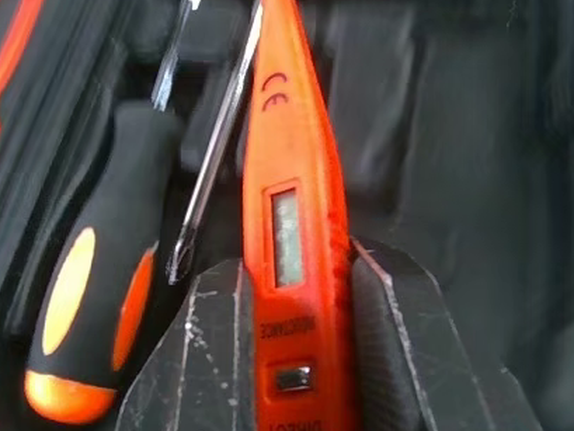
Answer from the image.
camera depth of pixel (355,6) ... 144mm
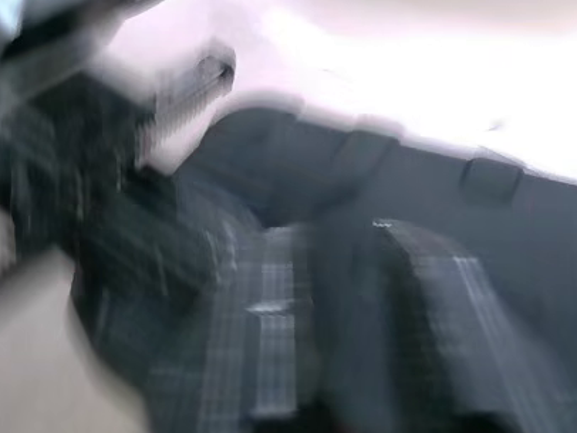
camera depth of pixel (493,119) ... 282mm
